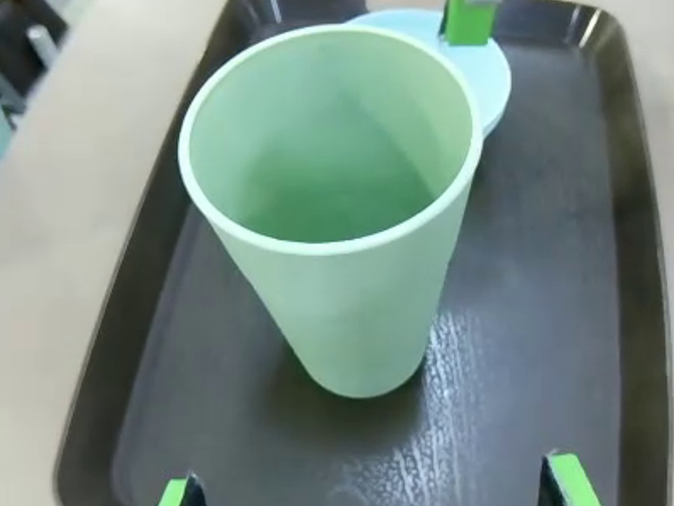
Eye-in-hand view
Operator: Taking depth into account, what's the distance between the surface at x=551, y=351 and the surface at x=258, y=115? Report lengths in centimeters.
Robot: 19.0
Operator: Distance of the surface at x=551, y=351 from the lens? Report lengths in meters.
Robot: 0.297
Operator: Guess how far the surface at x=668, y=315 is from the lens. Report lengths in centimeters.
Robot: 27.4
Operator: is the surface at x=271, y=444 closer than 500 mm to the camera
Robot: Yes.
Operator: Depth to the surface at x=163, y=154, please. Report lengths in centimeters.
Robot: 35.7
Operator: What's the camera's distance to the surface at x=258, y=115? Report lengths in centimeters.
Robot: 20.5
